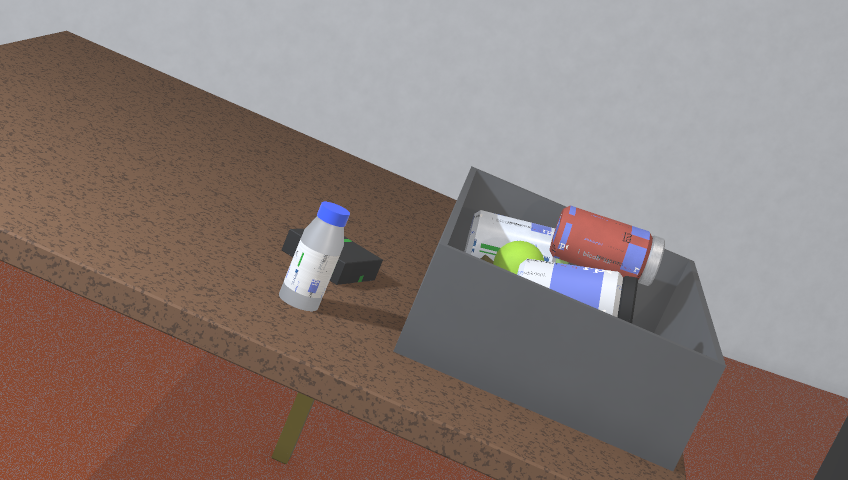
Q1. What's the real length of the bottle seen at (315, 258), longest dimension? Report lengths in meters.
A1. It's 0.1 metres long.

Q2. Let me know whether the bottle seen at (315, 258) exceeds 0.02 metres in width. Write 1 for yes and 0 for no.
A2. 1

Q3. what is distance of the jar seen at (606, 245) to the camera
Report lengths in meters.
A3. I'd estimate 1.6 metres.

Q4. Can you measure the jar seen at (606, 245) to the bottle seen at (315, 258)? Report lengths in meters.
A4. It's about 0.4 metres.

